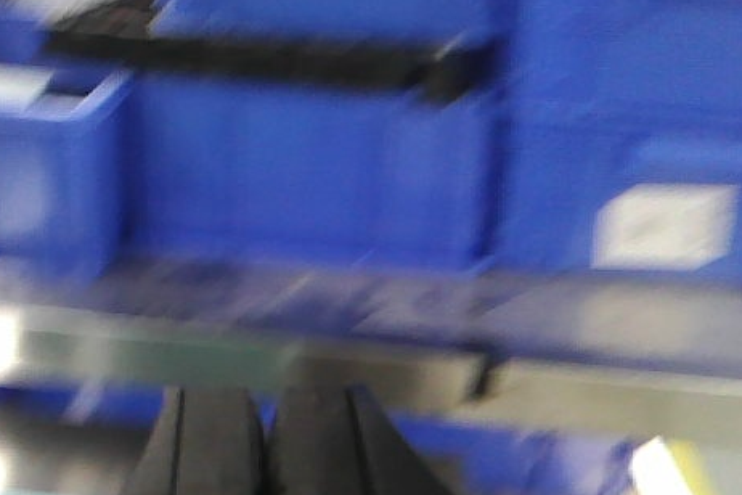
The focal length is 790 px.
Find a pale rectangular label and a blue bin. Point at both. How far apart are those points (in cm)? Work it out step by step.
Pale rectangular label: pixel (665, 227), depth: about 70.4 cm
Blue bin: pixel (713, 58), depth: about 63.5 cm
Difference across the image: about 13.5 cm
Depth difference = 70.4 - 63.5 = 6.9 cm
Distance = sqrt(difference across the image^2 + depth difference^2) = sqrt(13.5^2 + 6.9^2) = 15.2 cm
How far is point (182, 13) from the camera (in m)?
0.705
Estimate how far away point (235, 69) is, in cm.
69.3
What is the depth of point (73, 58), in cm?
70.5
